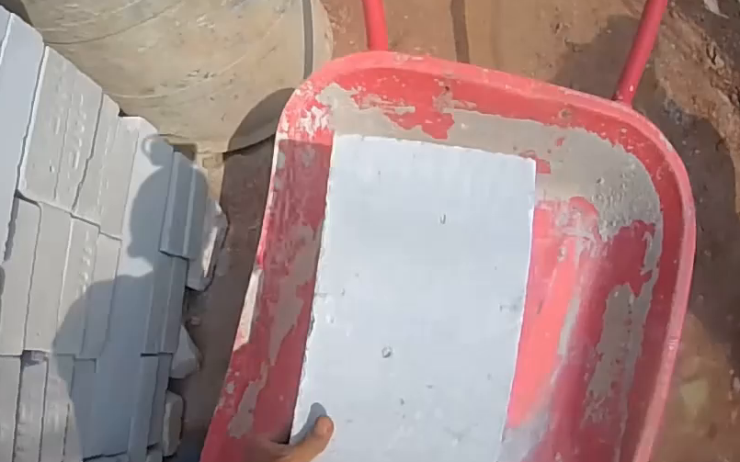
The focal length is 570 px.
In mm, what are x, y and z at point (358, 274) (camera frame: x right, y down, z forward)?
(-10, 39, 505)

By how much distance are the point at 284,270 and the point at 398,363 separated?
0.346 meters

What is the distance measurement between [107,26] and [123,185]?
0.266 meters

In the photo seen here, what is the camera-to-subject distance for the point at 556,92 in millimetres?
752

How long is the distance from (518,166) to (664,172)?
0.383 metres

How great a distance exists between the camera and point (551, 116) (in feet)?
2.579

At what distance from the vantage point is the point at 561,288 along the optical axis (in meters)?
0.910

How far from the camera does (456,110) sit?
0.810 metres

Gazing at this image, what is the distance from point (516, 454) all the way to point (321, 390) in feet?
1.808

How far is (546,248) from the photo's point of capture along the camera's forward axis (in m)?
0.907

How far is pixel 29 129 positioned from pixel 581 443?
92.5 centimetres

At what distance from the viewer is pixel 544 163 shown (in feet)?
2.807

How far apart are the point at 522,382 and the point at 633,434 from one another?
223mm

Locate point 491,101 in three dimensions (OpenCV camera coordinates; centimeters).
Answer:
(17.9, -18.1, 77.8)

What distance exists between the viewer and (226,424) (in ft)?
2.435

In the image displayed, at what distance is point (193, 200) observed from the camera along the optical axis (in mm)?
1125

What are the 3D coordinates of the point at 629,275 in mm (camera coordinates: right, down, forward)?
(420, 61, 829)

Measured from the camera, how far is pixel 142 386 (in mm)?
972
